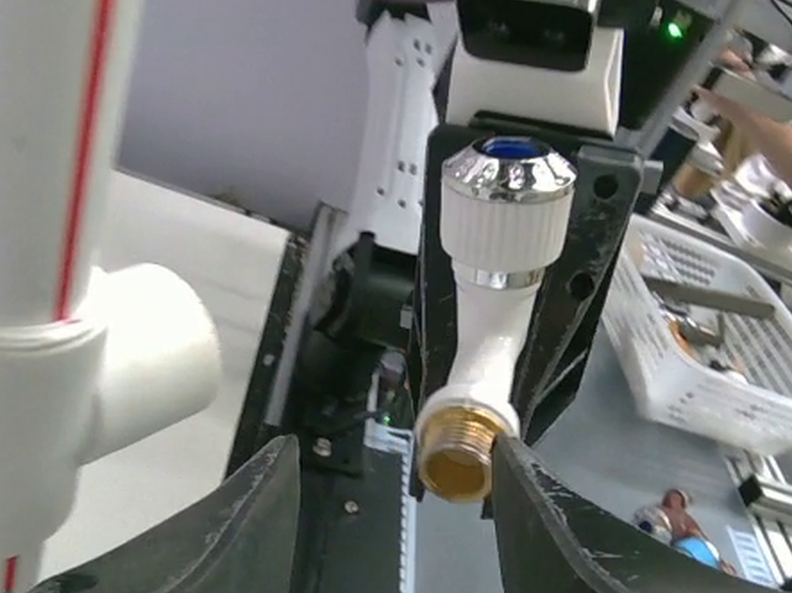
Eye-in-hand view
> Would a 2 centimeters gap between the fingers be wide enough for the ribbed knob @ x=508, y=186?
(A) Yes
(B) No
B
> If the robot picked up the ribbed knob and carried it over to the white basket @ x=674, y=383, would it move up or down in the image?
(A) up
(B) down
B
> Direction check: does moving the ribbed knob to the white basket @ x=674, y=383 mean going left or right in the image?
(A) right
(B) left
A
> The ribbed knob is the goal; which way does the white basket @ x=674, y=383 move relative to the camera: farther or closer?
(A) farther
(B) closer
B
